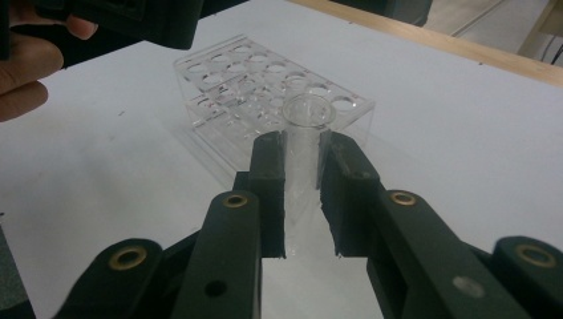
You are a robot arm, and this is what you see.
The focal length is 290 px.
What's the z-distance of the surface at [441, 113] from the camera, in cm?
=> 30.2
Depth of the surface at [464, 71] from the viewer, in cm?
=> 35.5
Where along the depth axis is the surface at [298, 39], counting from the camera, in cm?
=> 42.7
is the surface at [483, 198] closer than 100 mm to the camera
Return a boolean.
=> false
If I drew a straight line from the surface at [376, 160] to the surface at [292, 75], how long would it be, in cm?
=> 10.7
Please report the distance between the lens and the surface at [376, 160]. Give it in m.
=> 0.261
